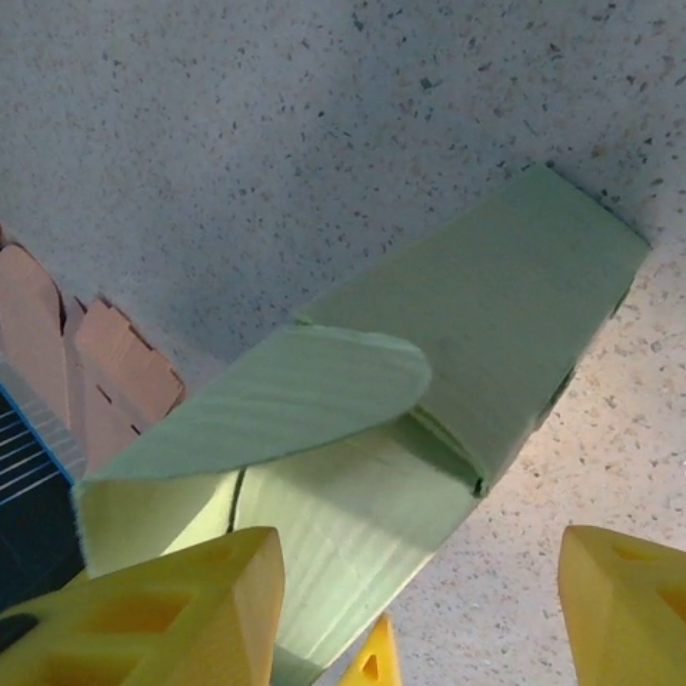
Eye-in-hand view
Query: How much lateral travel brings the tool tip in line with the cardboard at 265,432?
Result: I'd say 2.6 centimeters left.
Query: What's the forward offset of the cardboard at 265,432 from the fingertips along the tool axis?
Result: 0.9 centimeters along the approach axis.
